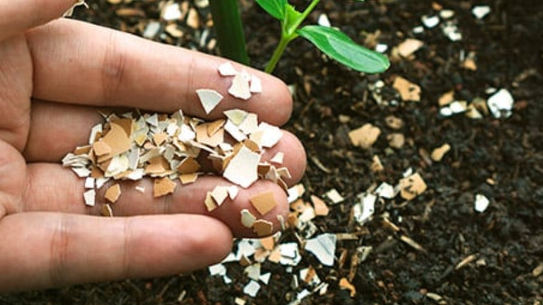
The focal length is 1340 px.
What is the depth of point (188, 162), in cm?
42.3
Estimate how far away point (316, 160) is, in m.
0.466
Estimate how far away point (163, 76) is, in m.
0.423
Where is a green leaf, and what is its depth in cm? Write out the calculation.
Pixel: (345, 49)
Endpoints: (300, 28), (386, 68)
Span in the image = √((386 − 300)² + (68 − 28)²) = 95 px
True span ≈ 2.8 cm
Distance from the camera = focal length × true span ÷ span in the image = 1340 × 2.8 ÷ 95 = 39.5 cm
